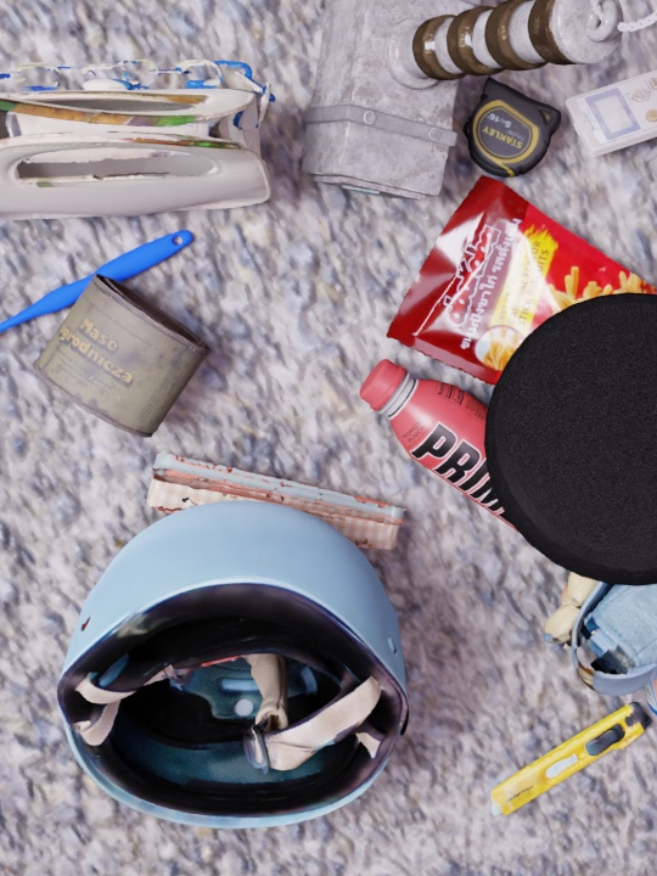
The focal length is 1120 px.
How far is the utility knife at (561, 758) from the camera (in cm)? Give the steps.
Opposite edges: (491, 805), (648, 711)
True size across the view ~ 15.0 cm
Size in pixels = sqrt((648 - 491)**2 + (805 - 711)**2) = 183 px
Distance from the camera = focal length * true size / size in pixels = 1120 * 15.0 / 183 = 91.8 cm
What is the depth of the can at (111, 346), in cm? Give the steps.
Opposite edges: (63, 319), (178, 397)
True size across the view ~ 9.3 cm
Size in pixels = sqrt((178 - 63)**2 + (397 - 319)**2) = 139 px
Distance from the camera = focal length * true size / size in pixels = 1120 * 9.3 / 139 = 74.9 cm
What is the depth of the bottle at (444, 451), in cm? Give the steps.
Opposite edges: (381, 361), (507, 523)
True size across the view ~ 15.1 cm
Size in pixels = sqrt((507 - 381)**2 + (523 - 361)**2) = 205 px
Distance from the camera = focal length * true size / size in pixels = 1120 * 15.1 / 205 = 82.5 cm
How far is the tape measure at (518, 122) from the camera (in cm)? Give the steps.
Opposite edges: (527, 96), (488, 174)
True size across the view ~ 6.2 cm
Size in pixels = sqrt((527 - 488)**2 + (174 - 96)**2) = 87 px
Distance from the camera = focal length * true size / size in pixels = 1120 * 6.2 / 87 = 79.8 cm
